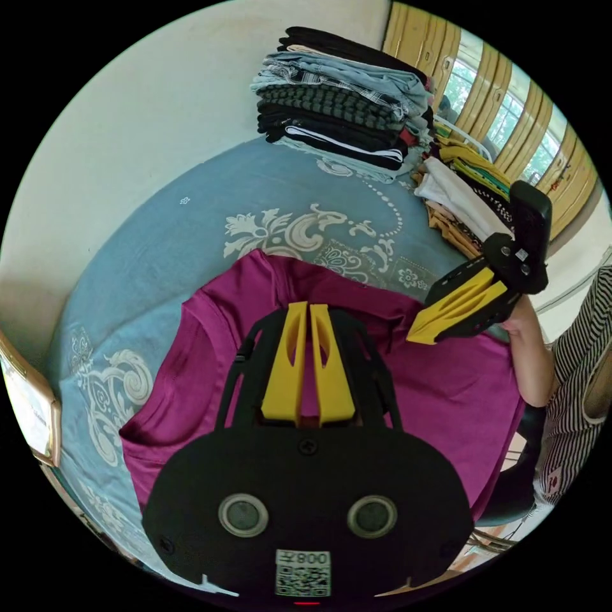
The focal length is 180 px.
Prompt: So which is further, point (364, 264) or point (375, 204)?
Response: Point (375, 204).

Prompt: Please verify whether the lens is less than 600 millimetres from point (266, 254). Return a boolean.
Response: True

Prompt: Say whether point (332, 415) sits closer to the lens than point (269, 254) does. Return a boolean.
Response: True

Prompt: How far is point (337, 361) from where the picture was taken? Roughly is fine. Spell it out.
Response: Eighty-two millimetres.

Prompt: How far does the camera sit from point (240, 278)? Roughly is fine. Spell it out.
Response: Two hundred forty-four millimetres.

Prompt: For the log: distance between point (337, 361) and point (332, 415)? Roughly is fine. Spell it out.
Response: Twenty-six millimetres.

